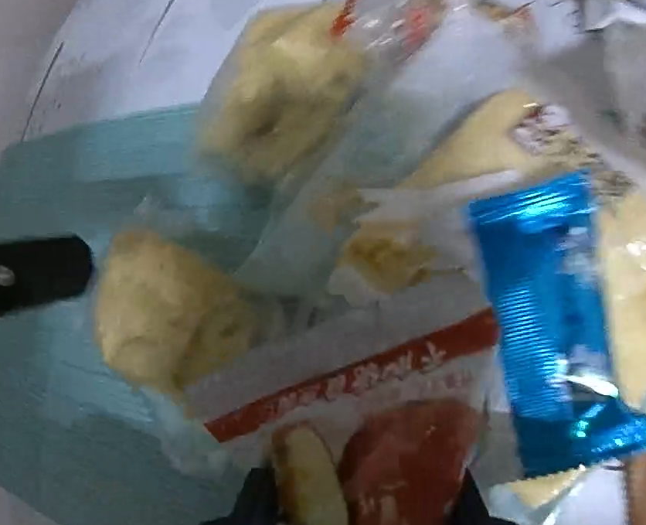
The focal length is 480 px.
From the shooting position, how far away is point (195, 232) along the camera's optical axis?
0.221m

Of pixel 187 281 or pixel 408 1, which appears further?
pixel 408 1

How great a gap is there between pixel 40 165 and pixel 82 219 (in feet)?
0.271

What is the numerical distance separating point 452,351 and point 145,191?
0.199 meters

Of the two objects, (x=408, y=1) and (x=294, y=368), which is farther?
(x=408, y=1)

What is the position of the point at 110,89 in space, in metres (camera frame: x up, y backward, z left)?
(0.123, -0.283, 0.143)

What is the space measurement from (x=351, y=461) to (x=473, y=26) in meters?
0.192

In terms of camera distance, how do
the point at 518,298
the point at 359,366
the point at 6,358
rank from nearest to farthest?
1. the point at 359,366
2. the point at 518,298
3. the point at 6,358

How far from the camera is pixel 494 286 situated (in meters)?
0.139

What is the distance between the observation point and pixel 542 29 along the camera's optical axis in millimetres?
195

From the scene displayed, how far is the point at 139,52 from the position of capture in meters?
0.285

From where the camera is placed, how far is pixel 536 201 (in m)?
0.139

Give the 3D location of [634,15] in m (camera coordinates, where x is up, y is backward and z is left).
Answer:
(0.136, -0.178, -0.149)

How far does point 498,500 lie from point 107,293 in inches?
6.65

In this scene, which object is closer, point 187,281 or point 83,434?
point 187,281

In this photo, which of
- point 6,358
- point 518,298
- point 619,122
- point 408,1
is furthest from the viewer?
point 6,358

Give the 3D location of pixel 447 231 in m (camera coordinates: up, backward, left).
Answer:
(0.011, -0.150, -0.040)

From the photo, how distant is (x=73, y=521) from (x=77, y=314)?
115 mm

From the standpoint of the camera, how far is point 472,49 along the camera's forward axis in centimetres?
18.5

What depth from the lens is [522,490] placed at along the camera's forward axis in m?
0.136

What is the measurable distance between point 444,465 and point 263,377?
0.049 m

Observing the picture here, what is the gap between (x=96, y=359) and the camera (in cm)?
22.3

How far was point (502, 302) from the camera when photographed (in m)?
0.137
